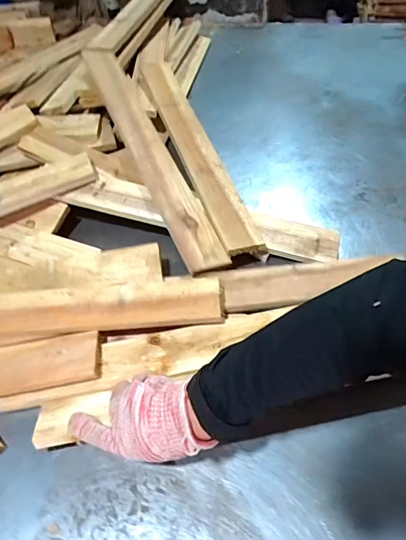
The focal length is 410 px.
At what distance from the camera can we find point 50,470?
471mm

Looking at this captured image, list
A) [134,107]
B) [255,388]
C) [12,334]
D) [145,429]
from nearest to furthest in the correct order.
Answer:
[255,388], [145,429], [12,334], [134,107]

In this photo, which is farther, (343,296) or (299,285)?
(299,285)

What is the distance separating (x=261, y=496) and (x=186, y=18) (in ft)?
3.990

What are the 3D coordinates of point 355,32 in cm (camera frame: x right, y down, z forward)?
(41.2, -64.2, 111.6)

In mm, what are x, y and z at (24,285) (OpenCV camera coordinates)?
(-246, 21, 570)

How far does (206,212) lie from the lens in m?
0.629

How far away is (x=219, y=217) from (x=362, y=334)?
38.0 cm

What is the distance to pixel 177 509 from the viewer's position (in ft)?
1.438

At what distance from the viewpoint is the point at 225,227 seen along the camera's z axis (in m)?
0.609

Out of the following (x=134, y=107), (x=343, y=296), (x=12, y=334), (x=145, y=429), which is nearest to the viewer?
(x=343, y=296)

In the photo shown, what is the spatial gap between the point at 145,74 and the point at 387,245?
1.859ft

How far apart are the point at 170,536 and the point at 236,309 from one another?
0.887 ft

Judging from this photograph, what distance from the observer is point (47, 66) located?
1010 mm

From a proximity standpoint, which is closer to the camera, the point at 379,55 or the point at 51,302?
the point at 51,302

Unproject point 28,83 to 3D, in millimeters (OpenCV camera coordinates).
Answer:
(-411, -440, 975)

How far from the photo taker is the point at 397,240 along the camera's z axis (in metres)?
0.644

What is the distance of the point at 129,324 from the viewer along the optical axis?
0.517 meters

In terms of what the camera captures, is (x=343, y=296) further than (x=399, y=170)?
No

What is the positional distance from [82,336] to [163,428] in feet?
0.603

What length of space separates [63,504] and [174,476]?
0.403 feet

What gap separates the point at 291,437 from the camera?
47.5 cm

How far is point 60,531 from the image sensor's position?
1.417 feet
